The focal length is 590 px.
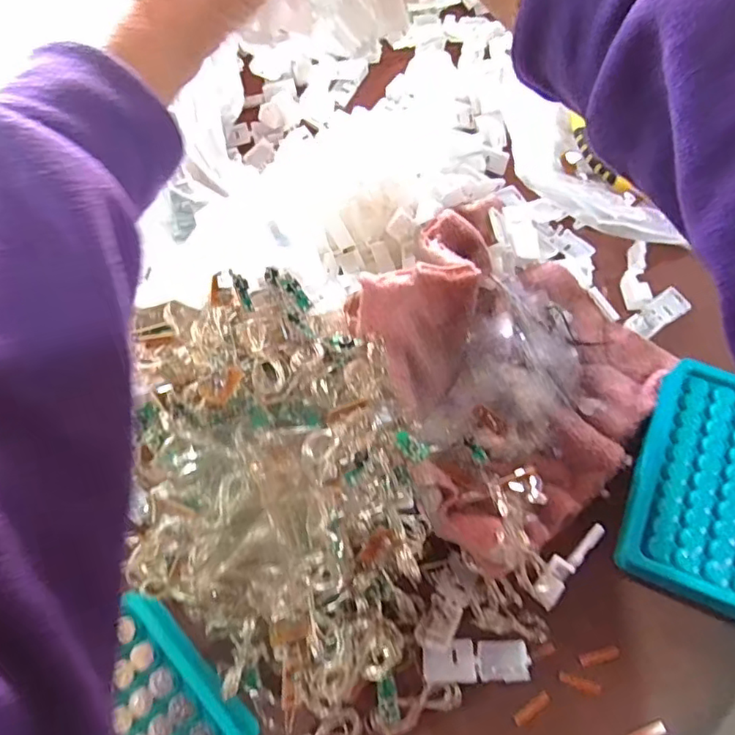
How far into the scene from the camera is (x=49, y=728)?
0.135m

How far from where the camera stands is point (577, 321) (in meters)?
0.408

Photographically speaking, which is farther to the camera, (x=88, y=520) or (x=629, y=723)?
(x=629, y=723)

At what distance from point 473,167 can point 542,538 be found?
0.971ft

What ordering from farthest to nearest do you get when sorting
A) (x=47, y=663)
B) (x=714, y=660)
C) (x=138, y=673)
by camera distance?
(x=714, y=660) > (x=138, y=673) > (x=47, y=663)

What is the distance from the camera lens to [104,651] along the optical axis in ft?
0.517

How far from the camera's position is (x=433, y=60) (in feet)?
1.701

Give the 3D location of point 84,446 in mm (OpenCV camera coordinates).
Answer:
(-77, 21, 160)

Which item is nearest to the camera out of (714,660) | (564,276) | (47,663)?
(47,663)

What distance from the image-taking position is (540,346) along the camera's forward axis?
37.9 cm

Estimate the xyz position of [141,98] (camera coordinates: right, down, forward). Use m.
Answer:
(-0.079, -0.094, 0.205)

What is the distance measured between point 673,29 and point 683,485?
244 mm

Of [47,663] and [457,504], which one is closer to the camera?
[47,663]

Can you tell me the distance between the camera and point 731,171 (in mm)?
205

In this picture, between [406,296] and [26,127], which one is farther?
[406,296]

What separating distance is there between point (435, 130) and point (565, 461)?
0.964 ft

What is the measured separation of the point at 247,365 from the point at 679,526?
0.257 metres

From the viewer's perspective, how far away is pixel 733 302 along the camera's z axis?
0.219 m

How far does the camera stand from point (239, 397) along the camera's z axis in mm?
259

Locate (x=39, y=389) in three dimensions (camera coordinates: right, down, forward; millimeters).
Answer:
(-84, 6, 151)

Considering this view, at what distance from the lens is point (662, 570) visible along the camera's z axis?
318mm

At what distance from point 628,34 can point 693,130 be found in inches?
1.73
